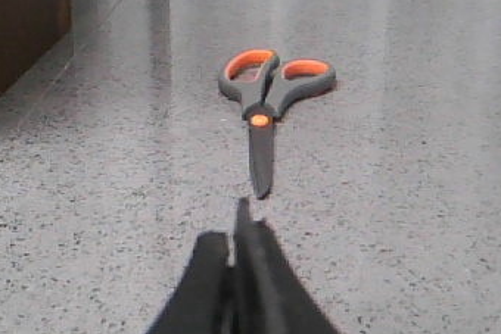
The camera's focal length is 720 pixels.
(1) Exercise: find the lateral displacement from the fingertips to the scissors at pixel (254,80). Report lengths in cm.
Solution: 1.3 centimetres right
